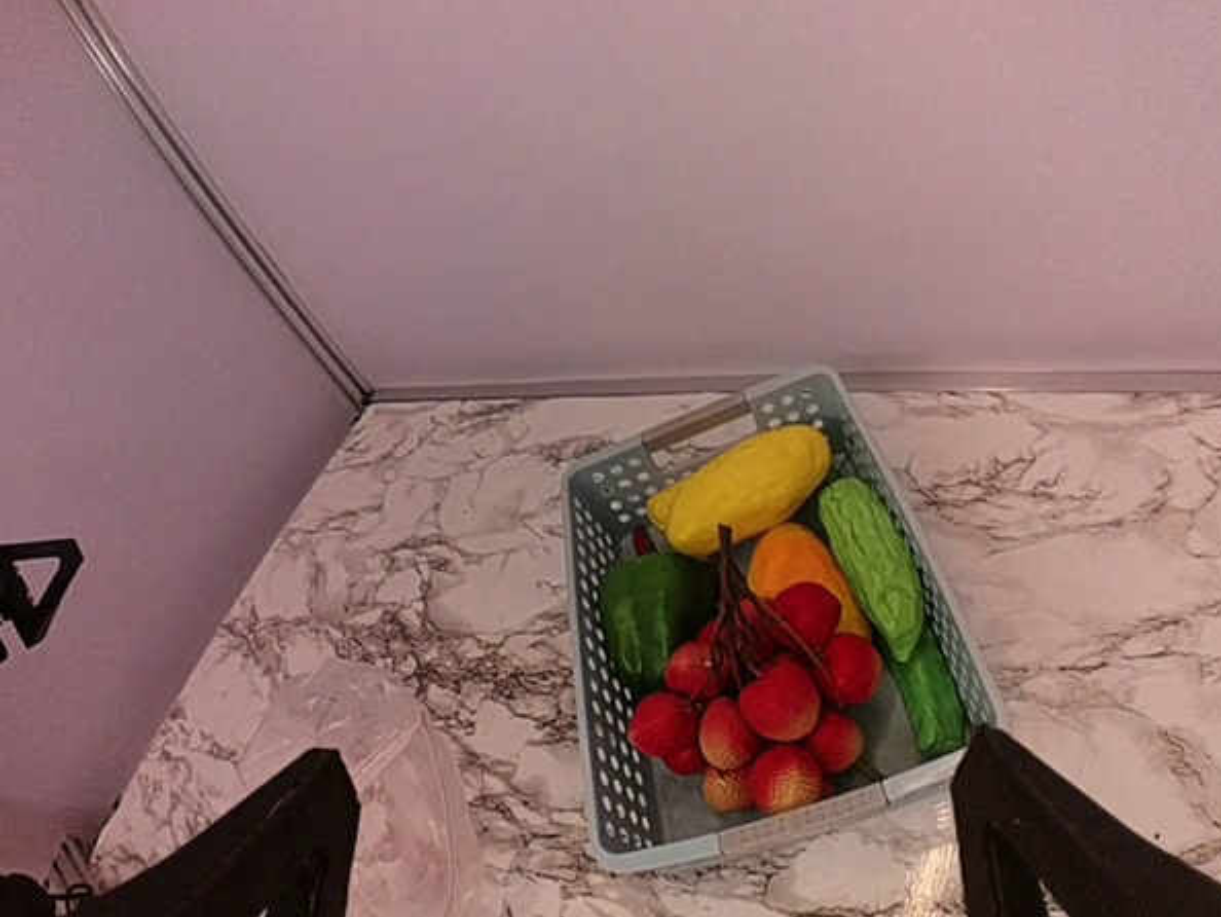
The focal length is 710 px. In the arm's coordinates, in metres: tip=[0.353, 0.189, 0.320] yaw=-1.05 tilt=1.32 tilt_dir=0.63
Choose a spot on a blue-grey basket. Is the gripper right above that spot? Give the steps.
Blue-grey basket: pixel (650, 821)
Spot straight below the gripper: below the image
Offset right in the image ≈ -0.116 m
Offset up in the image ≈ 0.087 m
Image right, in the arm's axes = (cos(yaw), sin(yaw)) = (cos(-1.05), sin(-1.05)) = (0.498, -0.867)
Image up, in the arm's axes = (-sin(yaw), cos(yaw)) = (0.867, 0.498)
Move = offset right × image right + offset up × image up = -0.116 × (0.498, -0.867) + 0.087 × (0.867, 0.498) = (0.018, 0.144) m
Target = tip + move = (0.353, 0.189) + (0.018, 0.144) = (0.371, 0.333) m
Distance to move = √(0.018² + 0.144²) = 0.145 m
Lined up (within 0.02 m)? 0.145 ≥ 0.02, so no
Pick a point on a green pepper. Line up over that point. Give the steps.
Green pepper: pixel (660, 595)
Spot straight below the gripper: below the image
Offset right in the image ≈ -0.087 m
Offset up in the image ≈ 0.209 m
Image right, in the arm's axes = (cos(yaw), sin(yaw)) = (cos(-1.05), sin(-1.05)) = (0.498, -0.867)
Image up, in the arm's axes = (-sin(yaw), cos(yaw)) = (0.867, 0.498)
Move = offset right × image right + offset up × image up = -0.087 × (0.498, -0.867) + 0.209 × (0.867, 0.498) = (0.138, 0.180) m
Target = tip + move = (0.353, 0.189) + (0.138, 0.180) = (0.491, 0.369) m
Distance to move = √(0.138² + 0.180²) = 0.227 m
Already lined up (within 0.02 m)? 0.227 ≥ 0.02, so no
